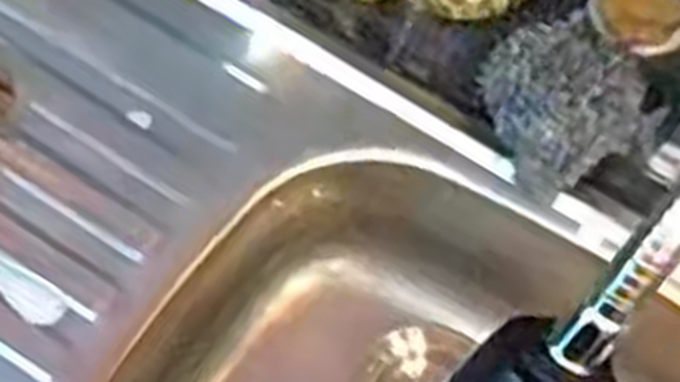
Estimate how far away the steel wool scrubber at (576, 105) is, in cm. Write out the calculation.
Edge pixels: (519, 25), (599, 164)
True size ≈ 8.4 cm
Size in pixels = √((599 − 519)² + (164 − 25)²) = 160 px
Focal length ≈ 1260 px
Depth = focal length × true size ÷ size in pixels = 1260 × 8.4 ÷ 160 = 66.2 cm
